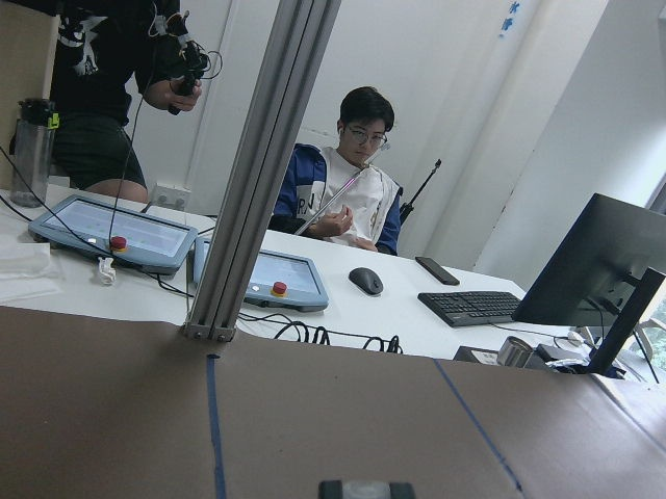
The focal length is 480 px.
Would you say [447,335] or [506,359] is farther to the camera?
[447,335]

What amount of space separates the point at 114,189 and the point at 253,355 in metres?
0.82

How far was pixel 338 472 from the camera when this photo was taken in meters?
0.55

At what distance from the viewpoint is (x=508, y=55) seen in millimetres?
2418

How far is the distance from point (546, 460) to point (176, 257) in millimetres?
771

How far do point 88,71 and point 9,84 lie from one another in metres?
0.47

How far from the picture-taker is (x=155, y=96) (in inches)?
51.12

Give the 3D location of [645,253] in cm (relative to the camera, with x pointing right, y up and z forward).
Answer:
(73.5, -0.2, 113.6)

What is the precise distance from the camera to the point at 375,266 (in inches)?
56.84

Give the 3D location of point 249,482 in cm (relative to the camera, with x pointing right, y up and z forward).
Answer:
(-8.7, -23.8, 49.8)

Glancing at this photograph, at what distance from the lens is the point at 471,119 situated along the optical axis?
2551 mm

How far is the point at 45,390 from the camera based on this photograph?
51.2 centimetres

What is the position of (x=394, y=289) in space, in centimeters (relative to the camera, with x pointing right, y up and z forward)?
(17.0, -10.4, 134.3)

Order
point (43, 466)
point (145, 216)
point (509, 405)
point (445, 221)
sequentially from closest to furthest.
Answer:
point (43, 466) → point (509, 405) → point (145, 216) → point (445, 221)

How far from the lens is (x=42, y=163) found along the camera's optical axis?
104.2 centimetres

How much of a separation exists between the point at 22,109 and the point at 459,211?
2.07 metres

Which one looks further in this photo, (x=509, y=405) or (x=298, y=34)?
(x=509, y=405)

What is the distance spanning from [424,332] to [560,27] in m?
1.78

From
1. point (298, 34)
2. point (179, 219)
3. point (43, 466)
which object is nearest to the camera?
point (43, 466)

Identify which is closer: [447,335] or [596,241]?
[596,241]

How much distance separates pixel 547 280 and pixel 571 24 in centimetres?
166.3

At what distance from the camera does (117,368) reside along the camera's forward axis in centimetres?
57.6

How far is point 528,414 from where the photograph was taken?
80.4cm
